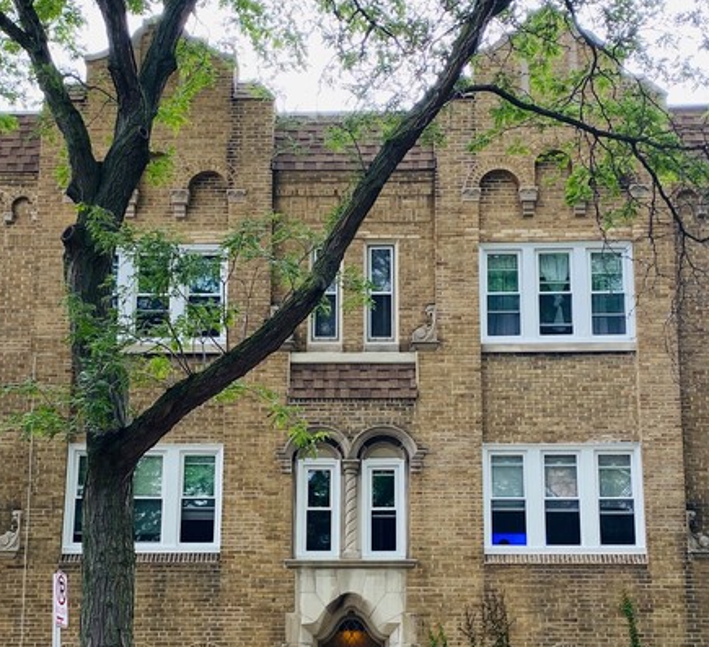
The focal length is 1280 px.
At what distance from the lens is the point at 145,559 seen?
1832 centimetres

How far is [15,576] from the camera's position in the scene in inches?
722

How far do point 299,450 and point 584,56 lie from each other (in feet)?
23.3

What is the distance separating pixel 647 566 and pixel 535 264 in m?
4.81

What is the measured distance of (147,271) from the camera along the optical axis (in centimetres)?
1131

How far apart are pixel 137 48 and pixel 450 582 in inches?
380

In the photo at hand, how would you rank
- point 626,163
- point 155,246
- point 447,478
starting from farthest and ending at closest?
point 447,478 > point 626,163 > point 155,246

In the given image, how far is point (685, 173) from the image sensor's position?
14.3 m

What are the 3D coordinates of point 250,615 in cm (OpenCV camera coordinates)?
(-149, 416, 1800)

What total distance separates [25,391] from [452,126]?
32.7 feet

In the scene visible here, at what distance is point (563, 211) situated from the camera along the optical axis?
19.8 m

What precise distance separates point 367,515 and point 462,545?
57.3 inches

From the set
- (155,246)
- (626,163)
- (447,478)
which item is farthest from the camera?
(447,478)

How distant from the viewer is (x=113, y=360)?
11.5 m

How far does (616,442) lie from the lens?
18.8m

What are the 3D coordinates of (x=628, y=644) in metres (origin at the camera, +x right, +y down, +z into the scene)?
(3.86, 4.52, 17.78)

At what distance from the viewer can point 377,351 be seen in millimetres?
19382

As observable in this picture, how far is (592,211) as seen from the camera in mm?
19778

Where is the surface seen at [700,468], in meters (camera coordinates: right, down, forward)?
(5.10, 2.14, 18.84)

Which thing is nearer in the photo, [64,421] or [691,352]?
[64,421]

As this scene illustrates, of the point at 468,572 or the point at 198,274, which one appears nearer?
the point at 198,274

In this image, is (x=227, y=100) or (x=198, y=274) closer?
(x=198, y=274)

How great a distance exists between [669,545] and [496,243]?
17.0 ft
